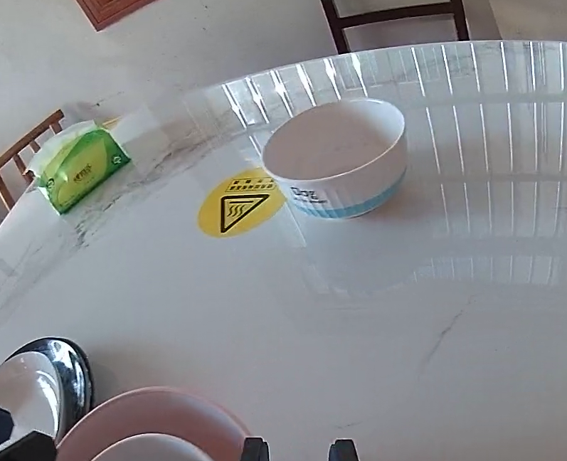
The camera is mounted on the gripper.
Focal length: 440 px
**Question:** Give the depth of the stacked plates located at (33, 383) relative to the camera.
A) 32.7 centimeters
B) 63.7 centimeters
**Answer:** A) 32.7 centimeters

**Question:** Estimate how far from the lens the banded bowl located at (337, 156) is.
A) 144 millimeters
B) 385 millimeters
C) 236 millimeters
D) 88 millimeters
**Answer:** B) 385 millimeters

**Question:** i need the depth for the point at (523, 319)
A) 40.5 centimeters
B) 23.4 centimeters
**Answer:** B) 23.4 centimeters

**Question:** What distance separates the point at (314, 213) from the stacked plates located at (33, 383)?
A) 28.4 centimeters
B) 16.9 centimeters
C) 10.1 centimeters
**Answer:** A) 28.4 centimeters

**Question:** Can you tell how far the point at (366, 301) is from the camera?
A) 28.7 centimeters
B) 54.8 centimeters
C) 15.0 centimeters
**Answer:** A) 28.7 centimeters

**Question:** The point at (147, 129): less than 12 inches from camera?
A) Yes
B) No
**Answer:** B) No

